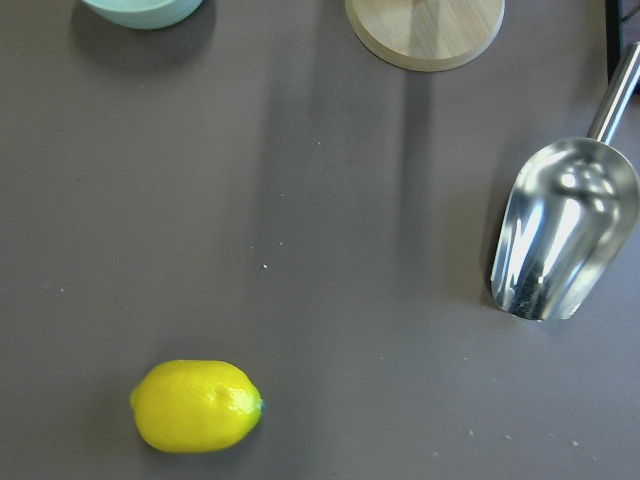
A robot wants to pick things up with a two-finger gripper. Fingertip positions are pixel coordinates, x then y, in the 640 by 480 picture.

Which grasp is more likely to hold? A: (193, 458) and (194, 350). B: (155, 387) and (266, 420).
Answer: A

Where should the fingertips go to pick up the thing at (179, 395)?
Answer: [[195, 465], [201, 344]]

